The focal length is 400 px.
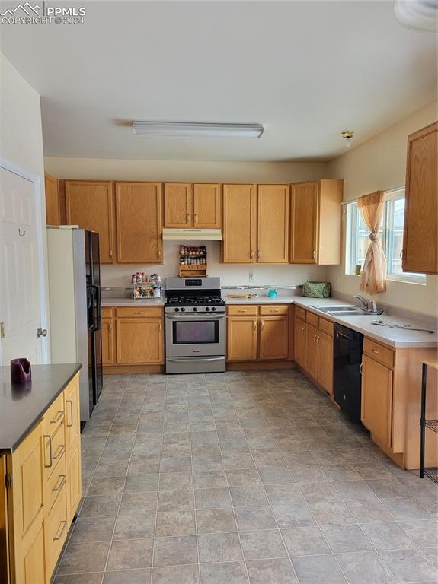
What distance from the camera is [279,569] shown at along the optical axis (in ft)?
6.11

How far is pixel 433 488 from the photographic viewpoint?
2500mm

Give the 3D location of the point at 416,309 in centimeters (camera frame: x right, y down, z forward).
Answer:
(171, 15, 343)

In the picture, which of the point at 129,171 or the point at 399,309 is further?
the point at 129,171

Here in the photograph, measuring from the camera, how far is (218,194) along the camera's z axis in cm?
512

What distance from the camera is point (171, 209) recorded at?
5055 millimetres

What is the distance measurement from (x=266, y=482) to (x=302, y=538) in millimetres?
531

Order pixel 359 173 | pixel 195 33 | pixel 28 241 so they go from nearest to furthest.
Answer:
pixel 195 33
pixel 28 241
pixel 359 173

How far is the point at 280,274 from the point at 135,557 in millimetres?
4171

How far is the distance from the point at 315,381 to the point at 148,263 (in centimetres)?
252

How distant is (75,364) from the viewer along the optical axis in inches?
89.5

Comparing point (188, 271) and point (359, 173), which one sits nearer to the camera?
point (359, 173)

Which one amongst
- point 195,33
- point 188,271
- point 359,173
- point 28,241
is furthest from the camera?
point 188,271

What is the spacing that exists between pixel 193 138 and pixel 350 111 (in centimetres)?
160

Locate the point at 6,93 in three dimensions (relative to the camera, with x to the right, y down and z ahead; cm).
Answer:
(-133, -125, 248)

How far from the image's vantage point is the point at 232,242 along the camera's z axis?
5.19 metres

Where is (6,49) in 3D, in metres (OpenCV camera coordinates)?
(-1.27, -1.45, 2.37)

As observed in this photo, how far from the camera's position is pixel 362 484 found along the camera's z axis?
8.37 ft

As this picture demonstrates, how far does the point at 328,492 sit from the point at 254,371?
2639 mm

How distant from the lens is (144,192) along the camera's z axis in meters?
4.99

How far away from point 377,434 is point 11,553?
250 cm

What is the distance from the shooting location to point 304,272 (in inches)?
221
